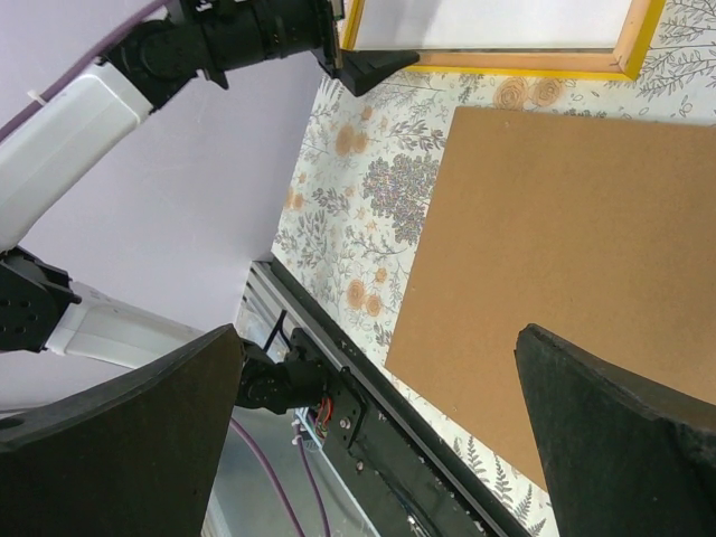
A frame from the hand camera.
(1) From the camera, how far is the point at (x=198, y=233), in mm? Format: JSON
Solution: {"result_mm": 823}
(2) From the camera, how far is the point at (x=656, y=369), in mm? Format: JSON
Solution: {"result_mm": 332}
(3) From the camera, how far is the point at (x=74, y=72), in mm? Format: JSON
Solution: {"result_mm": 415}
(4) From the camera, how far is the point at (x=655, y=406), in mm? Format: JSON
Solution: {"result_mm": 78}
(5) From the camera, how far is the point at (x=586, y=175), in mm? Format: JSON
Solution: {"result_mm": 386}
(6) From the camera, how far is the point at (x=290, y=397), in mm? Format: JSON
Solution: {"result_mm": 615}
